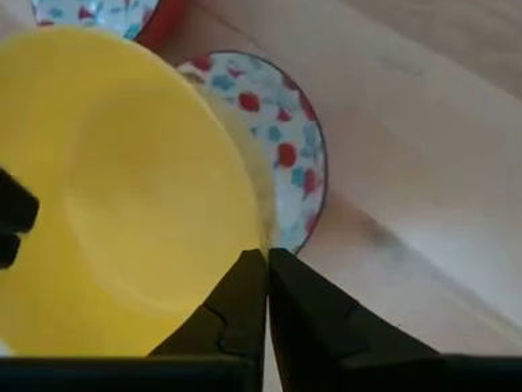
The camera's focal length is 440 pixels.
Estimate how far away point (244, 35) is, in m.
0.272
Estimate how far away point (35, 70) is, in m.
0.134
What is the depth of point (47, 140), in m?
0.157
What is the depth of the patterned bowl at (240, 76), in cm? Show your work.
Physical size ~ 9.4 cm
Edges: (226, 52), (316, 222)
Size in pixels = sqrt((316 - 226)**2 + (222 - 52)**2) = 192 px
Distance = focal length * physical size / size in pixels = 440 * 9.4 / 192 = 21.5 cm
